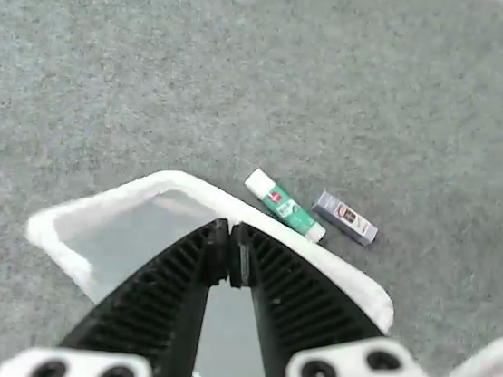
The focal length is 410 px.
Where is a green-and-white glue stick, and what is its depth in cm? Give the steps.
Position in the image: (285, 207)
Edge pixels: (250, 174), (319, 240)
Span in the image = √((319 − 250)² + (240 − 174)²) = 95 px
True span ≈ 8.1 cm
Distance = focal length × true span ÷ span in the image = 410 × 8.1 ÷ 95 = 35.0 cm
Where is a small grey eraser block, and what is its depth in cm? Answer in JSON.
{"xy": [344, 217], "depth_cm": 36.5}
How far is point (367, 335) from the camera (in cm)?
8.2
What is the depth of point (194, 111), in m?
0.38
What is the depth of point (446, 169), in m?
0.43
